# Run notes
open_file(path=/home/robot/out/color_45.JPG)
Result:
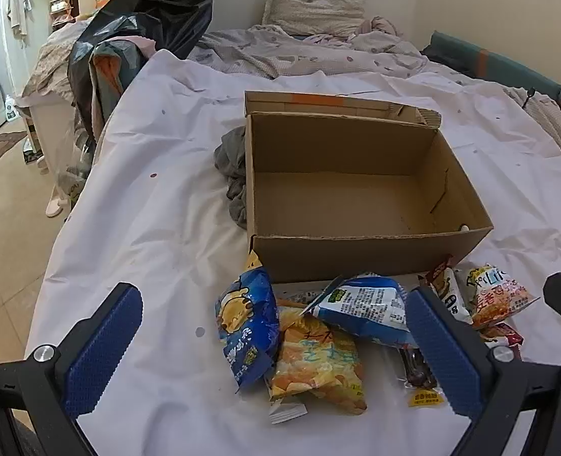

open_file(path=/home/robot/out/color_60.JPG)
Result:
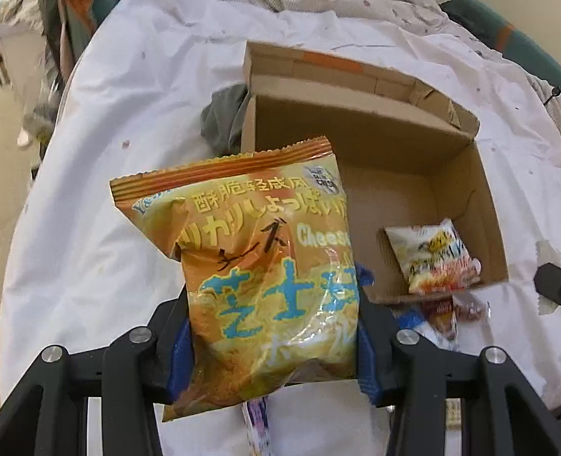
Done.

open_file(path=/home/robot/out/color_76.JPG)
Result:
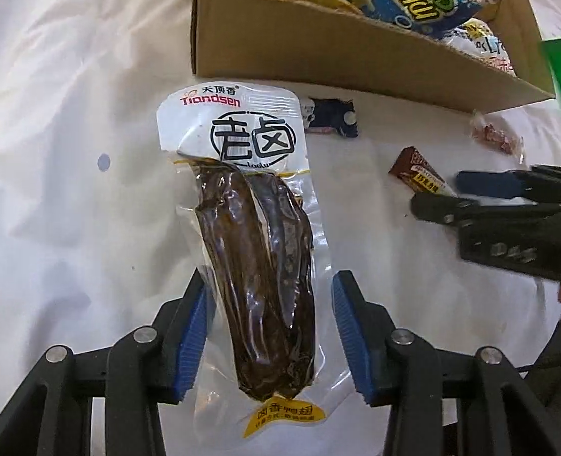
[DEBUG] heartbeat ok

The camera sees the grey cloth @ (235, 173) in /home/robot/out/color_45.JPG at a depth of 18.3 inches.
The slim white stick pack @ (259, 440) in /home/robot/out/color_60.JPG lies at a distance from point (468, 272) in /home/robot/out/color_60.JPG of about 10.9 inches.
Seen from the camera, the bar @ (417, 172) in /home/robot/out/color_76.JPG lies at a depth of 8.1 inches.
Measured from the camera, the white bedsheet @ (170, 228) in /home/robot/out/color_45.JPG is 15.4 inches away.
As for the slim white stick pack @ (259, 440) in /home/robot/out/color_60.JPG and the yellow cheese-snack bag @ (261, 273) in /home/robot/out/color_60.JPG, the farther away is the slim white stick pack.
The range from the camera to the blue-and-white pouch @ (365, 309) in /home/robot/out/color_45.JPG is 9.6 inches.
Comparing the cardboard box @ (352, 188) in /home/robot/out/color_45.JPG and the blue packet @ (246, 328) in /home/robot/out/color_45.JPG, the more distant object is the cardboard box.
